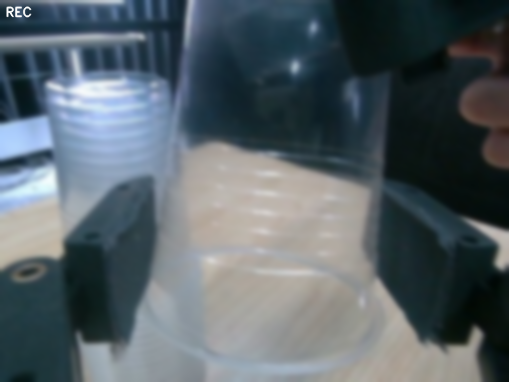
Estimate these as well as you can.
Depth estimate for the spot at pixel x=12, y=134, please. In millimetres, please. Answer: 1412
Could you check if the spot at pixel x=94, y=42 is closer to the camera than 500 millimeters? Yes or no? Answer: No
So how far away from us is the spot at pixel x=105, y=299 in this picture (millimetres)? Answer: 66
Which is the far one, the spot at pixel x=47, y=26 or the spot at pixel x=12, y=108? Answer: spot at pixel x=12, y=108
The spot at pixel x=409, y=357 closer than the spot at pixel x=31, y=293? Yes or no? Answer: No
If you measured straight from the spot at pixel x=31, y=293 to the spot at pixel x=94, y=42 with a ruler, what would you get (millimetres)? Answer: 1289
